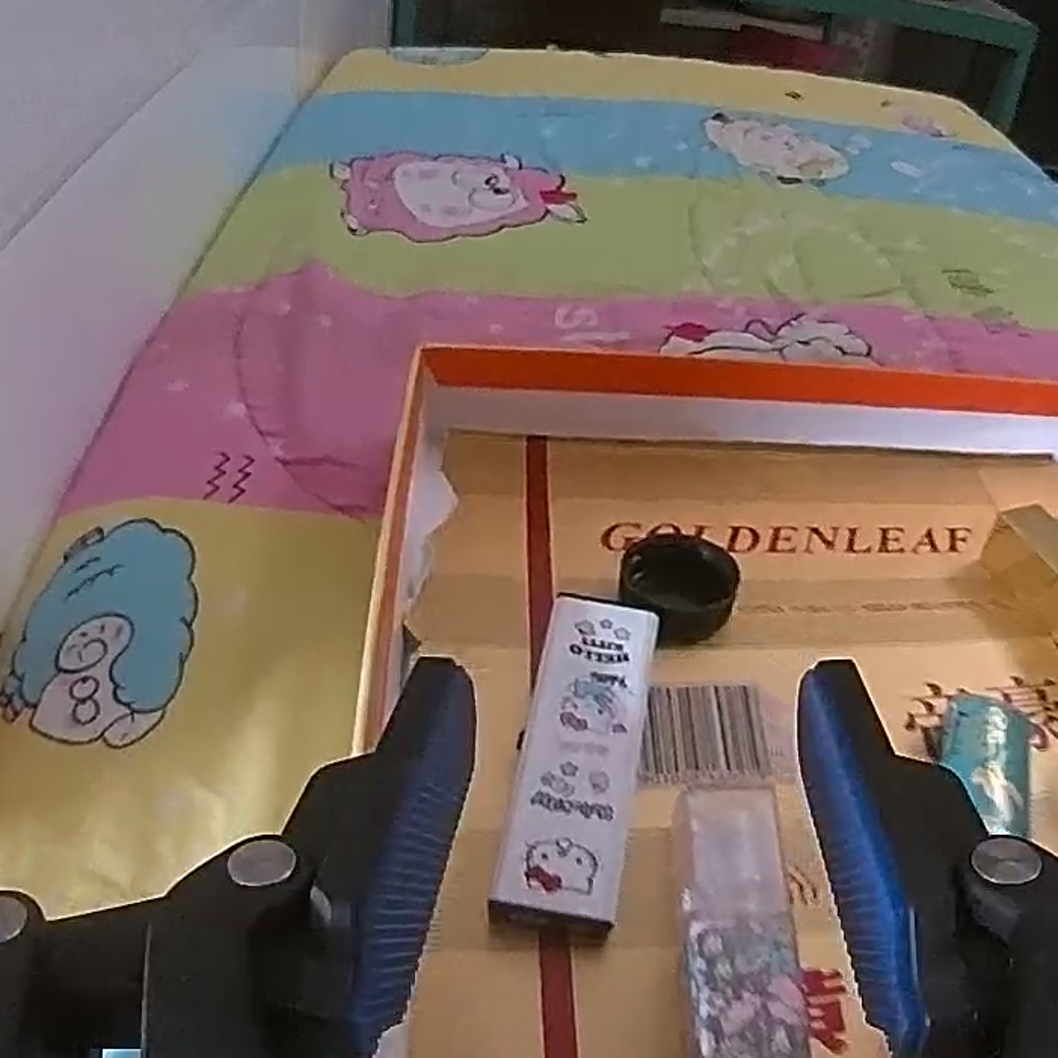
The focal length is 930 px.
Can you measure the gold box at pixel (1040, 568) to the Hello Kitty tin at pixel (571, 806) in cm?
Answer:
14.6 cm
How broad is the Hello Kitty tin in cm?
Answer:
2.5 cm
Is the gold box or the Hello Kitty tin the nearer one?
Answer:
the Hello Kitty tin
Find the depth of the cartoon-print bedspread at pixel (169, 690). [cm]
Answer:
19.8 cm
